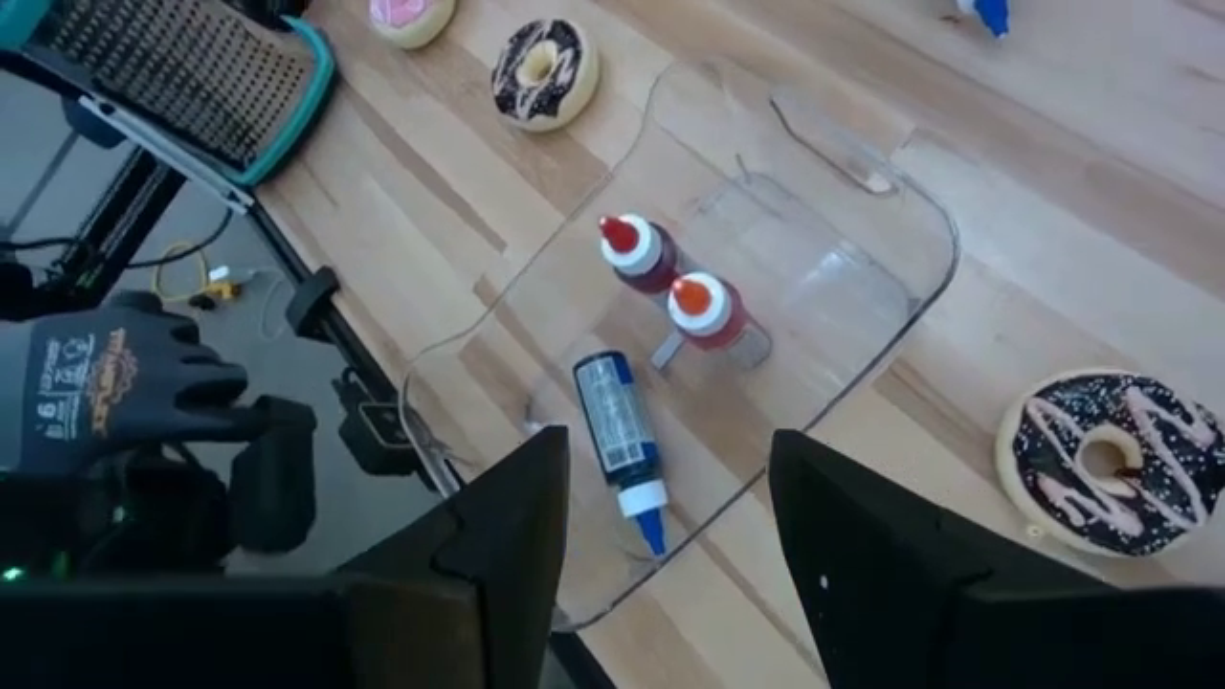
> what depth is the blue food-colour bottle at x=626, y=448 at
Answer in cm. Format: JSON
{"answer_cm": 35.6}
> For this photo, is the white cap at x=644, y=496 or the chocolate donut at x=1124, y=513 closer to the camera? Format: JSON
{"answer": "chocolate donut"}
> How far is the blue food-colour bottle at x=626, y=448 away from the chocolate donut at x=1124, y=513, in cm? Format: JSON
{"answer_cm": 23.1}
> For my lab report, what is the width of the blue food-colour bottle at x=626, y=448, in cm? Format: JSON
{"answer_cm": 3.4}
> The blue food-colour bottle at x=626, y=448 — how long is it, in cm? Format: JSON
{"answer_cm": 12.3}
